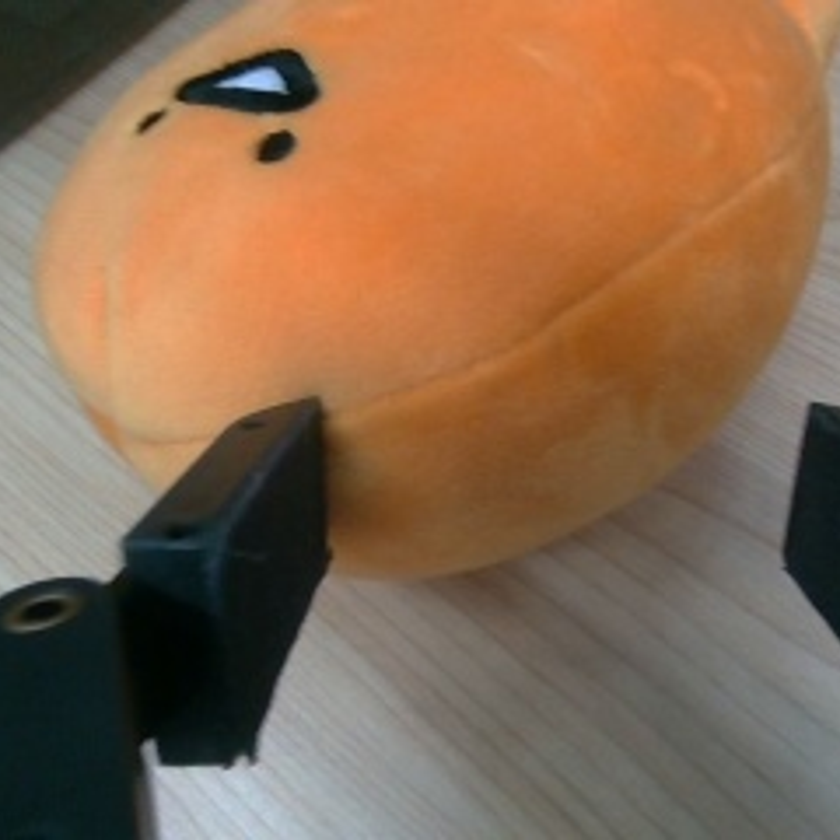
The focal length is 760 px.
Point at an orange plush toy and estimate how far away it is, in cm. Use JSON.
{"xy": [442, 278], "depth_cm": 10.4}
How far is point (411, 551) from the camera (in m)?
0.11
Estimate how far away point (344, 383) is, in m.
0.09
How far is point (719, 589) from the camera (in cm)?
16.2
